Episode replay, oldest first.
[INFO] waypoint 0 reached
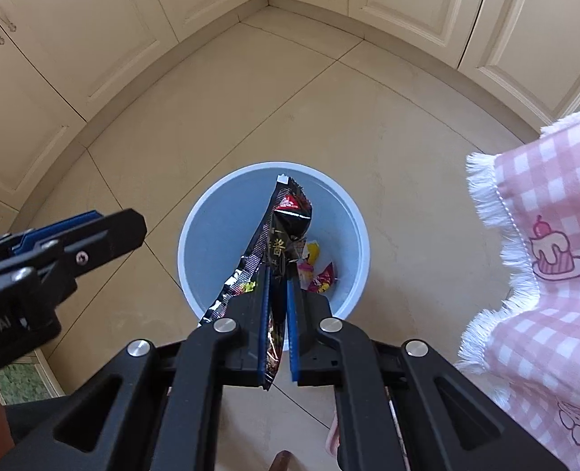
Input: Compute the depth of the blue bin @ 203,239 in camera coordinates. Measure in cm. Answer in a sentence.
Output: Measured from the camera, the blue bin @ 203,239 is 38.6 centimetres away.
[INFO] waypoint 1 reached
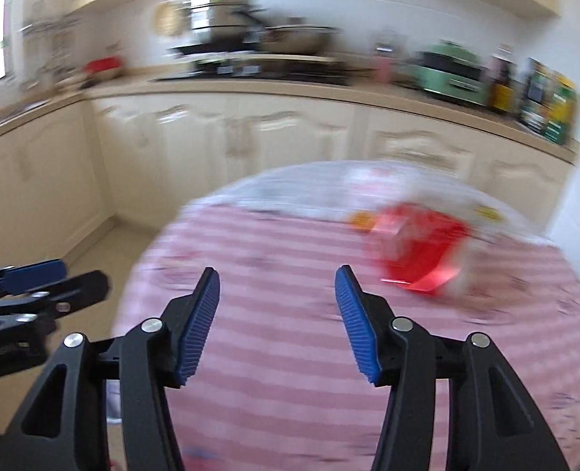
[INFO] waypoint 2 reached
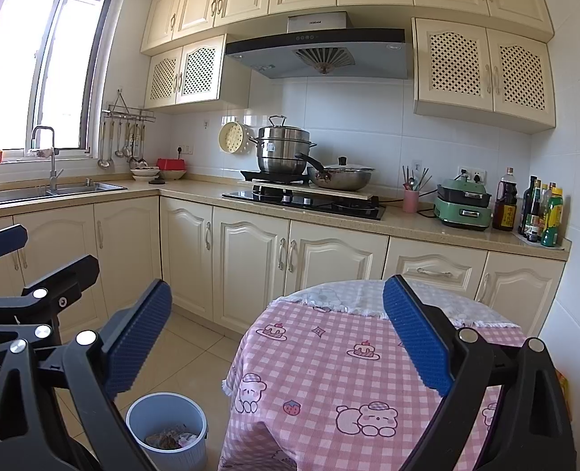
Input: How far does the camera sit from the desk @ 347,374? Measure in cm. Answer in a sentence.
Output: The distance between the lens and the desk @ 347,374 is 36.8 centimetres.
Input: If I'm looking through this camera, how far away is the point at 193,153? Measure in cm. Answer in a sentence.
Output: The estimated depth of the point at 193,153 from the camera is 200.7 centimetres.
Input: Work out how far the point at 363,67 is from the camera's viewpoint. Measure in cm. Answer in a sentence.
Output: Relative to the camera, the point at 363,67 sits at a depth of 124.6 centimetres.
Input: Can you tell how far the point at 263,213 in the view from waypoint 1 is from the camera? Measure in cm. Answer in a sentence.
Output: The camera is separated from the point at 263,213 in the view from waypoint 1 by 32.8 centimetres.
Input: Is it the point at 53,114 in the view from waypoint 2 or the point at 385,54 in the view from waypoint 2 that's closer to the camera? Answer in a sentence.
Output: Looking at the point at 53,114 in the view from waypoint 2 and the point at 385,54 in the view from waypoint 2, what sits nearer the lens is the point at 385,54 in the view from waypoint 2.
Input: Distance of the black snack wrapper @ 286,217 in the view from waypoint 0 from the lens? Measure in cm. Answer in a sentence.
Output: The distance between the lens and the black snack wrapper @ 286,217 in the view from waypoint 0 is 11.8 centimetres.
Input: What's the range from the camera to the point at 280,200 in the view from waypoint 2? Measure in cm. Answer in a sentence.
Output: Looking through the camera, the point at 280,200 in the view from waypoint 2 is about 132.9 centimetres away.
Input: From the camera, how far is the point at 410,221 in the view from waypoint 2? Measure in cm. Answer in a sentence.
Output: The photo places the point at 410,221 in the view from waypoint 2 at a depth of 108.7 centimetres.
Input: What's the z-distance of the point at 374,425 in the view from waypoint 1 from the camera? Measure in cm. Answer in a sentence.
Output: In camera coordinates, the point at 374,425 in the view from waypoint 1 has a depth of 14.4 centimetres.
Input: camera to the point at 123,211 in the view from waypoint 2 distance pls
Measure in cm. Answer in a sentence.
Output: The distance between the lens and the point at 123,211 in the view from waypoint 2 is 123.0 centimetres.
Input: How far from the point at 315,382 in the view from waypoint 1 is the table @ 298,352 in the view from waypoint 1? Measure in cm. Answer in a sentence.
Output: A straight line from the table @ 298,352 in the view from waypoint 1 to the point at 315,382 in the view from waypoint 1 would be 2.7 centimetres long.
